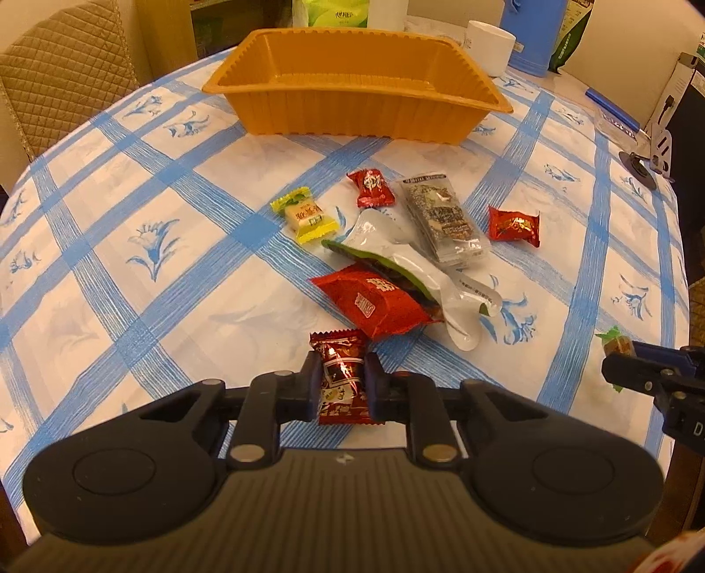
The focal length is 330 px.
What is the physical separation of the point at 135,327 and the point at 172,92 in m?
0.353

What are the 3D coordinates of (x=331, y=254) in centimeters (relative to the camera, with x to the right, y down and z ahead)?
(-0.9, -1.6, 22.2)

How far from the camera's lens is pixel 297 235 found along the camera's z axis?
0.727 ft

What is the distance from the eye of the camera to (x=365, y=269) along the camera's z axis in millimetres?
201

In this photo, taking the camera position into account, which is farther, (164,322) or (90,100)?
(90,100)

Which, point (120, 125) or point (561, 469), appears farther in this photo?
point (120, 125)

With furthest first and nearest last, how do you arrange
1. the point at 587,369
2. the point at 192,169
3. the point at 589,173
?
the point at 589,173
the point at 192,169
the point at 587,369

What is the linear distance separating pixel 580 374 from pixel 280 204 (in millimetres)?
251

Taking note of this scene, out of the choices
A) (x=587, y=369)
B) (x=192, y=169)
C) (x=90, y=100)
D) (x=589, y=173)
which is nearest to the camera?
(x=587, y=369)

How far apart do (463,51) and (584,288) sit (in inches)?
12.34

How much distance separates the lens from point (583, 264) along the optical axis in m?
0.234

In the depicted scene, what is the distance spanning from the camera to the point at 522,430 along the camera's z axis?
0.199ft

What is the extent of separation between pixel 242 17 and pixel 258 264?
1.452 meters

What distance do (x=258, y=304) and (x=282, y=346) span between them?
0.106 ft

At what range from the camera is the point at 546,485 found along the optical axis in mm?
43

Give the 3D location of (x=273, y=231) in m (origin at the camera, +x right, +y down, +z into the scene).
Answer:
(-0.050, -0.034, 0.231)

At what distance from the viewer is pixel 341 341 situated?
0.522 feet

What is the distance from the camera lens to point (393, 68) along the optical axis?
37.5 cm

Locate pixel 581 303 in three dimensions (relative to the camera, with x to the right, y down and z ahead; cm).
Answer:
(19.0, 1.9, 21.3)

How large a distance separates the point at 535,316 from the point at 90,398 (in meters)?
0.309

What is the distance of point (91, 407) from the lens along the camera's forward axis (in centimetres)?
15.2

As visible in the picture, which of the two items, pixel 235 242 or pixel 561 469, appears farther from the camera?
pixel 235 242

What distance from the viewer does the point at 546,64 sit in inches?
18.88
